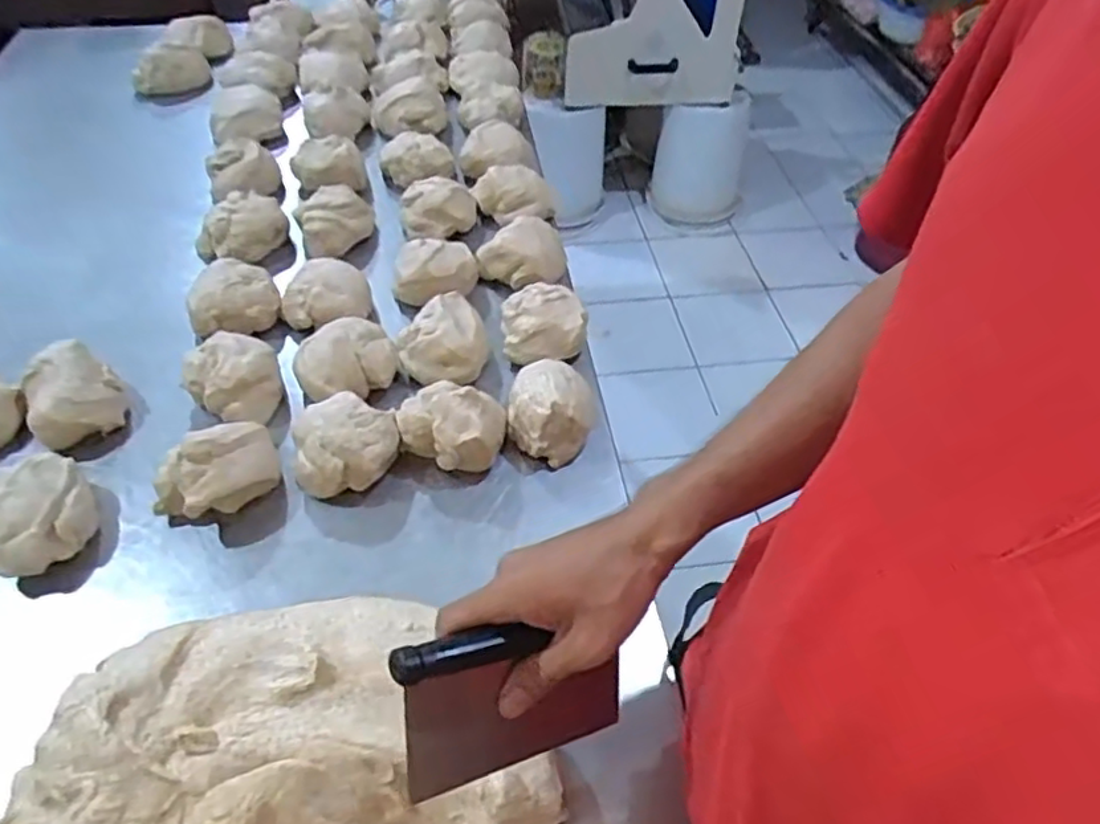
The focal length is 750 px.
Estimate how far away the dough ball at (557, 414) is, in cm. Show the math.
Endpoints: (553, 359), (553, 469)
Physical size ≈ 10.8 cm
Size in the image = 469 - 359 = 110 px
Depth = focal length × physical size / size in the image = 750 × 10.8 / 110 = 73.6 cm
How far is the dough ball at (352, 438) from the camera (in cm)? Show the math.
Endpoints: (292, 439), (399, 439)
Physical size ≈ 10.0 cm
Size in the image = 399 - 292 = 107 px
Depth = focal length × physical size / size in the image = 750 × 10.0 / 107 = 70.1 cm
